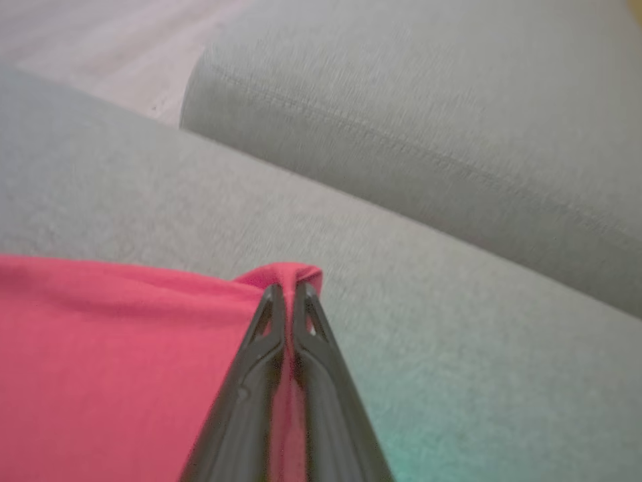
**I want to know how far the spot at pixel [619, 158] is from the camera.**
28.5 centimeters.

**Depth to the spot at pixel [380, 25], please.**
34.3 centimeters.

**Which one's further back, the spot at pixel [538, 86] or the spot at pixel [491, 263]?**
The spot at pixel [538, 86].

**What's the range from the camera to the spot at pixel [381, 116]?**
29.1 centimeters.

**What depth would a depth sensor at the camera report for the spot at pixel [231, 48]?**
33.0 centimeters.

**Where along the depth axis is the spot at pixel [448, 203], counting from the camera?**
29.2 centimeters.

